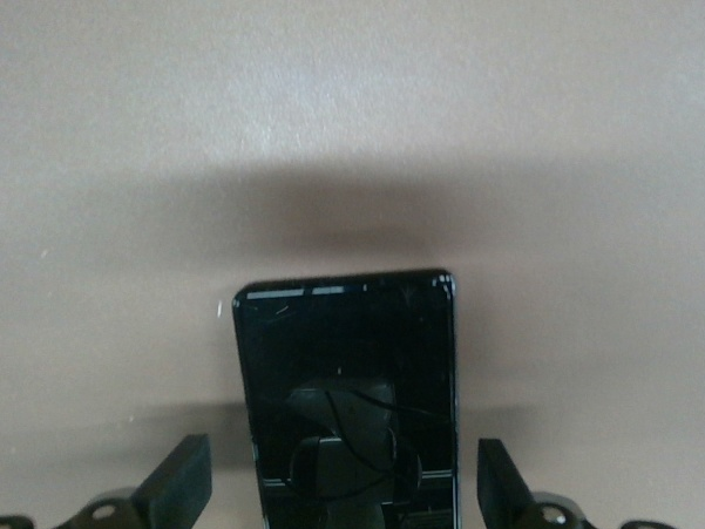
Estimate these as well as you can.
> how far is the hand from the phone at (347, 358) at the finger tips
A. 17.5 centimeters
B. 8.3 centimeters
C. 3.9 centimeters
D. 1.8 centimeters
C
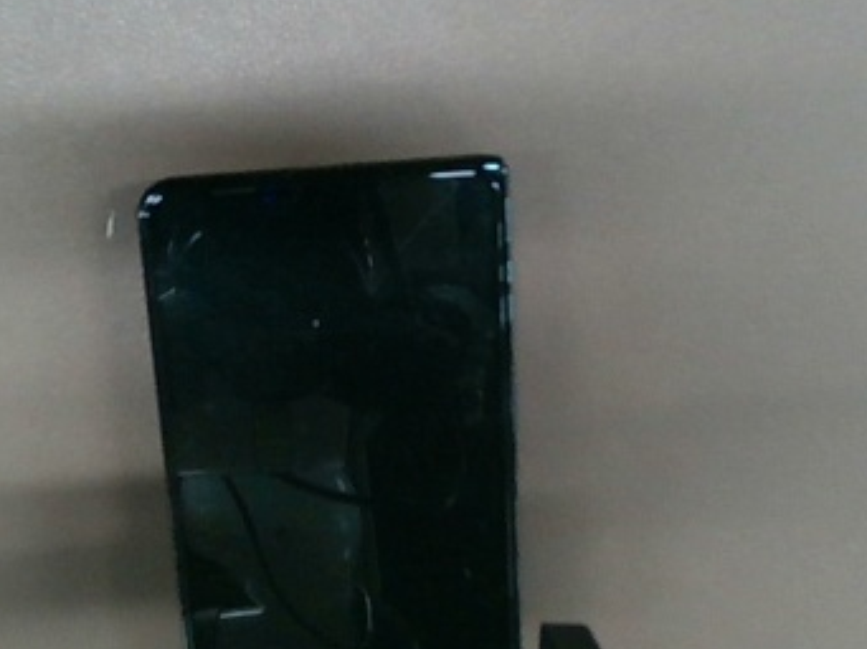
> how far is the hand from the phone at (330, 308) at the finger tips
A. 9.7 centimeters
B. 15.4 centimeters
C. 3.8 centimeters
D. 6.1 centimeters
D
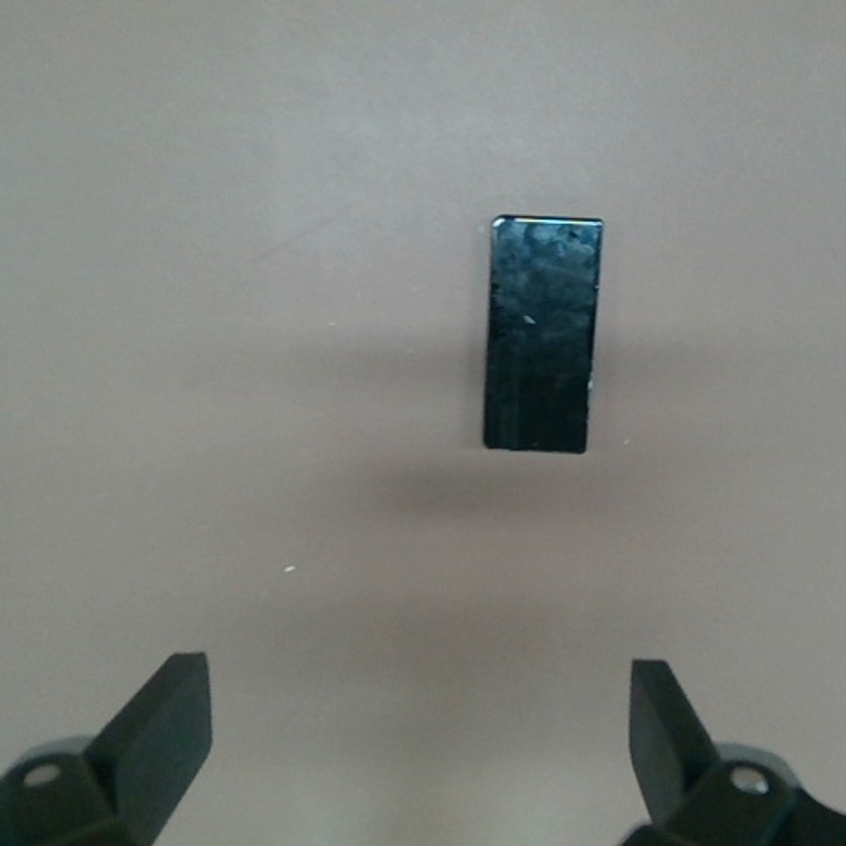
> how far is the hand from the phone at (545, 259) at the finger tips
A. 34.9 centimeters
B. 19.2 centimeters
A
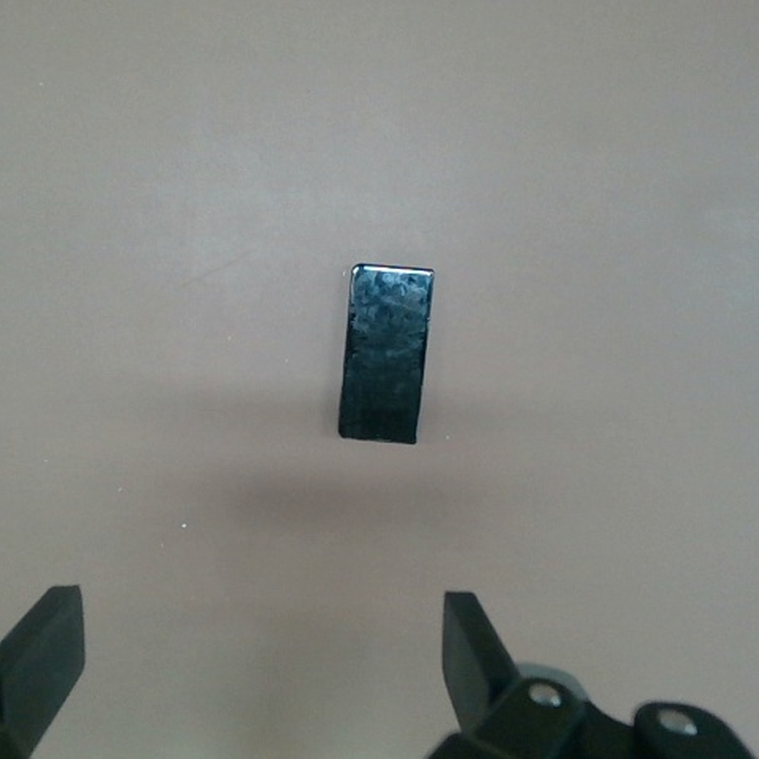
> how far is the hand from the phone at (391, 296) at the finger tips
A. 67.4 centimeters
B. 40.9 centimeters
B
